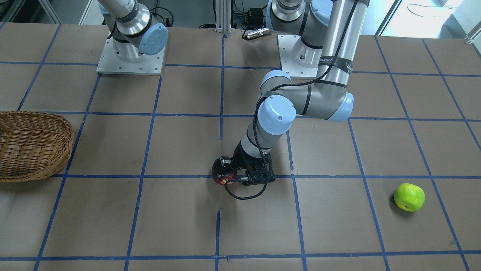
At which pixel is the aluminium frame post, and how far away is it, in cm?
(223, 7), 109.0 cm
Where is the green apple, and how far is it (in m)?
(409, 197), 0.774 m
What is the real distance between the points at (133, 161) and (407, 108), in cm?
104.4
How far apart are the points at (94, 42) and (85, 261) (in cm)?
87.6
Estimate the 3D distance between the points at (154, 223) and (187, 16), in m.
2.02
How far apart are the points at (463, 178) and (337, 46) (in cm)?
71.0
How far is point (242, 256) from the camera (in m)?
0.74
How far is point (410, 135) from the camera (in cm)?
96.5
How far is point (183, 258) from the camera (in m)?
0.73
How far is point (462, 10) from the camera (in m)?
2.40
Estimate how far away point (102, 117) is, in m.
0.94
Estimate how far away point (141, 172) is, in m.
0.85
